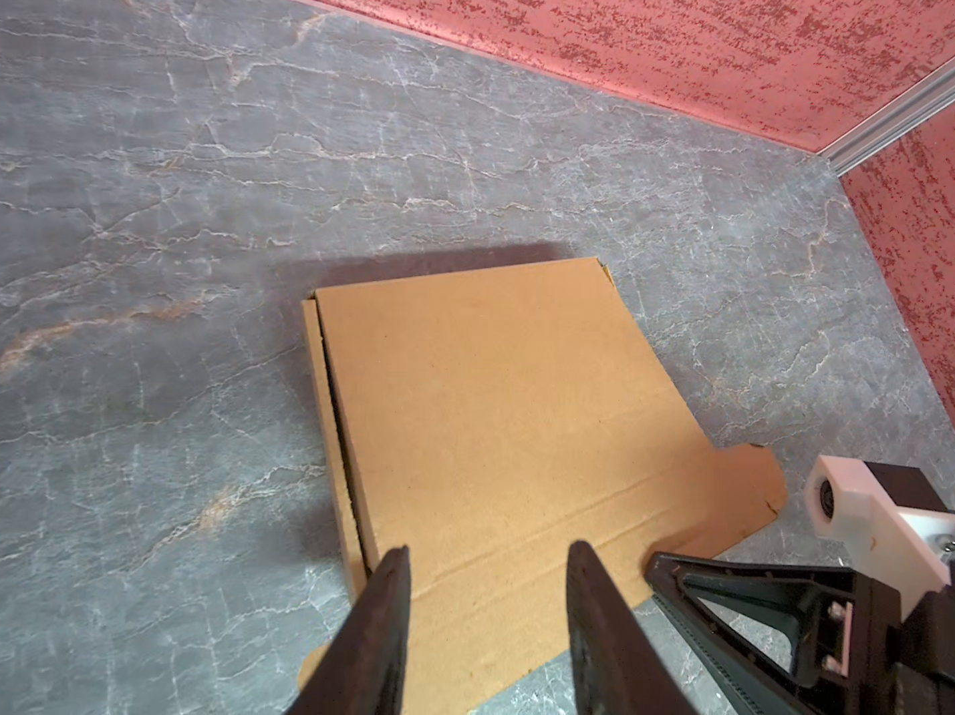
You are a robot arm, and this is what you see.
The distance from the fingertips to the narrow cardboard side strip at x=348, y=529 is 12 centimeters.
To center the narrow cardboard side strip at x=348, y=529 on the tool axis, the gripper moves 6 centimeters to the left and 7 centimeters down.
